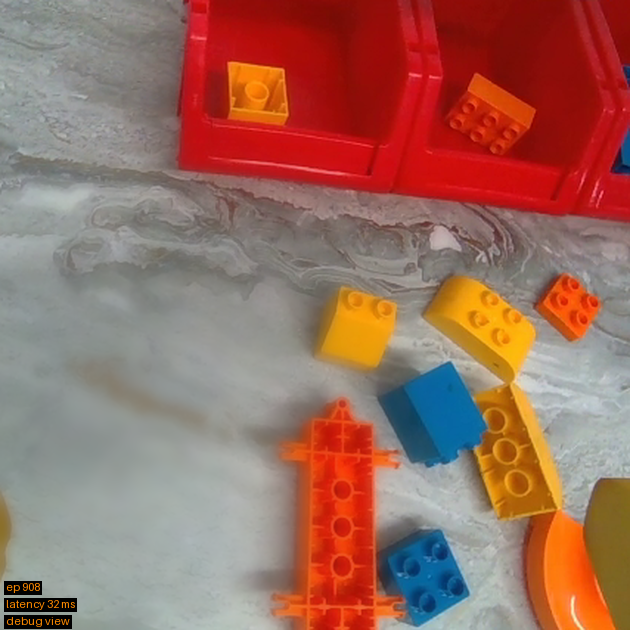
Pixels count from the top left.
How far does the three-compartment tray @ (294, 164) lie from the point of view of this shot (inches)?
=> Around 12 inches.
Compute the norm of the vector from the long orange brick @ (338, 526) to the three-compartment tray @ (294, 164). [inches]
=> Approximately 7 inches.
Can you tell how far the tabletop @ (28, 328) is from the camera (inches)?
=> About 11 inches.
